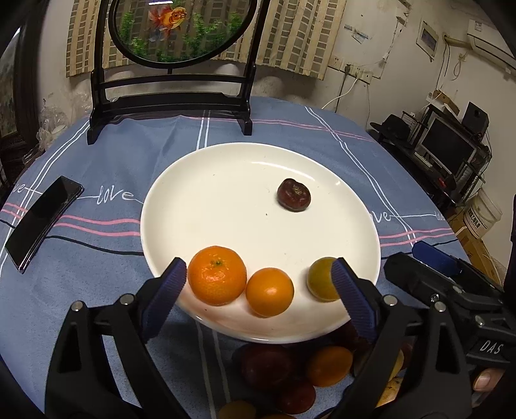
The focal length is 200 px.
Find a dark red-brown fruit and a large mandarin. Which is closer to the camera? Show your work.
Dark red-brown fruit: at (293, 199), depth ~ 22.9 cm
Large mandarin: at (216, 279), depth ~ 12.5 cm
Compare the depths: 12.5 < 22.9
Answer: large mandarin
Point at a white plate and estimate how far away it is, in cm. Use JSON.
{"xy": [225, 180], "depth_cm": 25.1}
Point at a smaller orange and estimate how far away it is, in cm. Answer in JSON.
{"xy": [270, 291], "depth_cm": 12.9}
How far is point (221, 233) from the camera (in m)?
0.197
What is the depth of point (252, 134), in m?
0.391
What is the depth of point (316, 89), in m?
0.969
